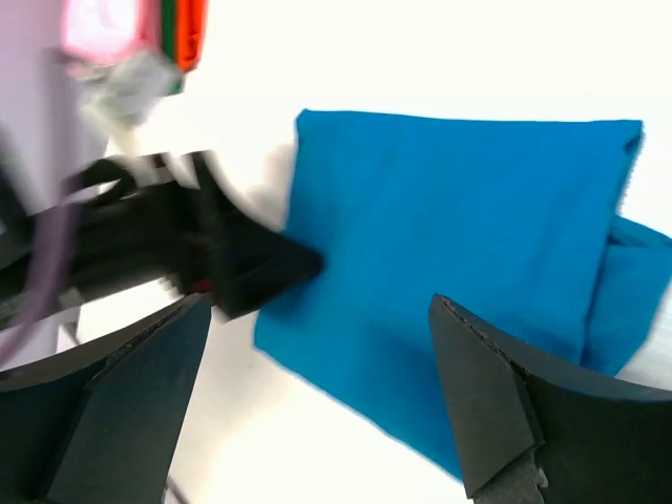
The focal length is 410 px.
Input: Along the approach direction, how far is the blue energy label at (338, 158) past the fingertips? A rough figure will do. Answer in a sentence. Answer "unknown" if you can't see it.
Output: unknown
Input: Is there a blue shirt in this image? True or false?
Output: True.
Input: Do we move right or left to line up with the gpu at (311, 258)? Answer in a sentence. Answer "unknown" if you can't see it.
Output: unknown
